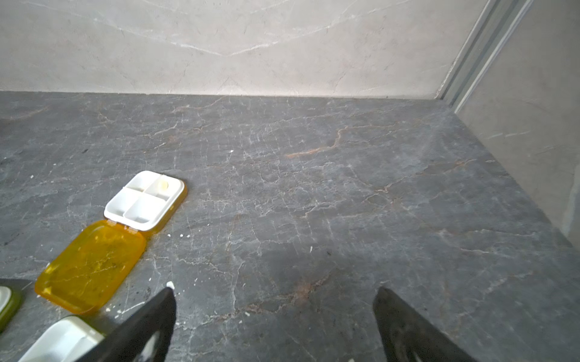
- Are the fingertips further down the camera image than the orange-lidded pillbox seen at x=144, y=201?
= yes
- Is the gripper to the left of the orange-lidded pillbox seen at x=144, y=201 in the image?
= no
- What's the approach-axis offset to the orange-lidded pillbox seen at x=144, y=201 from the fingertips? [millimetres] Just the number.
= 126
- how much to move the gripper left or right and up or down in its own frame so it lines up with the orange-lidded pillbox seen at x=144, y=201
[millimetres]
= 150 left, then 29 down
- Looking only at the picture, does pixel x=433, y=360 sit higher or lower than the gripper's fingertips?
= lower
